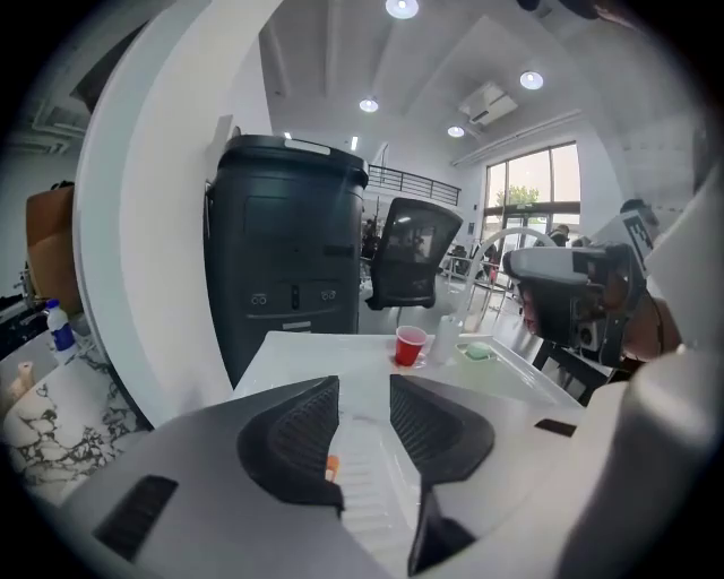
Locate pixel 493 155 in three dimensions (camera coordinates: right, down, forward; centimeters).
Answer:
(408.9, -415.4, 361.4)

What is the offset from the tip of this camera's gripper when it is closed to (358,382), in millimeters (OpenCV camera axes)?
(-13, 132, 207)

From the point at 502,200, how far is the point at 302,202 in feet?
19.502

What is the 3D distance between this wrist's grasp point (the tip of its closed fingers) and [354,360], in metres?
0.283

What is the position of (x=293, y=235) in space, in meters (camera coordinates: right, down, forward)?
(-0.205, -0.167, 0.490)

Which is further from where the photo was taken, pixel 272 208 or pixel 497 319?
pixel 497 319

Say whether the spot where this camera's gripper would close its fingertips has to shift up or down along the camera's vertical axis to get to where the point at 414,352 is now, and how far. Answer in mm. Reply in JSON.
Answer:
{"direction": "down", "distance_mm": 86}

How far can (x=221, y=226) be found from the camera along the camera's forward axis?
402 mm

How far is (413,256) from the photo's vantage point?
93.6cm

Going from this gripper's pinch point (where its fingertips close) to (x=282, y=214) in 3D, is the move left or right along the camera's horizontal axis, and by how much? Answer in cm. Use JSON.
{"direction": "left", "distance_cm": 24.1}

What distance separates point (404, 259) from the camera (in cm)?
93.4

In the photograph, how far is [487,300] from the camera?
6.998ft

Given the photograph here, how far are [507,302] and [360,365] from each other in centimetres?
394.7

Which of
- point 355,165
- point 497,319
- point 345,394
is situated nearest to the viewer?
point 345,394

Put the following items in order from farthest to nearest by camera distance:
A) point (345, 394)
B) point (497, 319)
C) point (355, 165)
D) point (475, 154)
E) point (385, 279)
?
point (475, 154) → point (497, 319) → point (385, 279) → point (355, 165) → point (345, 394)

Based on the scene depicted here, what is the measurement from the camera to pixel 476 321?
6.613ft

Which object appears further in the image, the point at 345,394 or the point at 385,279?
the point at 385,279

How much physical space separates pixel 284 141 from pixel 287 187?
0.129 meters

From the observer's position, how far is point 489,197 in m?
4.245

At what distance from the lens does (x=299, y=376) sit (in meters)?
0.299

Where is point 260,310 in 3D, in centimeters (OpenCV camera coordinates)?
(-31.8, 6.4, 49.8)

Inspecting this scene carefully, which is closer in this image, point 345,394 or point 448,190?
point 345,394

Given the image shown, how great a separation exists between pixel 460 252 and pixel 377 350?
5.069 meters

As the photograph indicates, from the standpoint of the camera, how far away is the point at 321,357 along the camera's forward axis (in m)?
0.357

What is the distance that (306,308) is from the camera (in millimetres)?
570

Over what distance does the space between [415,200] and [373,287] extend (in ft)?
1.630

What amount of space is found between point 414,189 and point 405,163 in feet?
2.941
